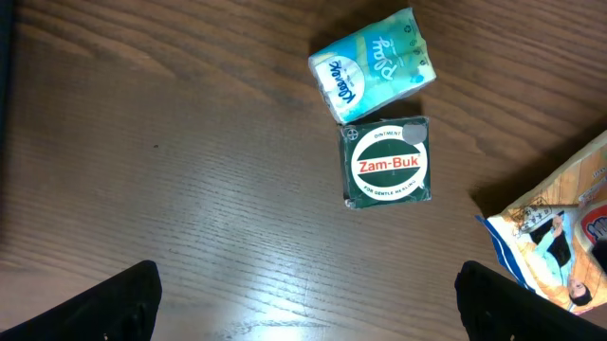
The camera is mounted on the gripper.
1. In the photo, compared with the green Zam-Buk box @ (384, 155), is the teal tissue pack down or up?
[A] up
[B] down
A
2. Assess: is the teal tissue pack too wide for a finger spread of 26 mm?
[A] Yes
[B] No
A
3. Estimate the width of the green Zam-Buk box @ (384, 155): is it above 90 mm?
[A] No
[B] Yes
A
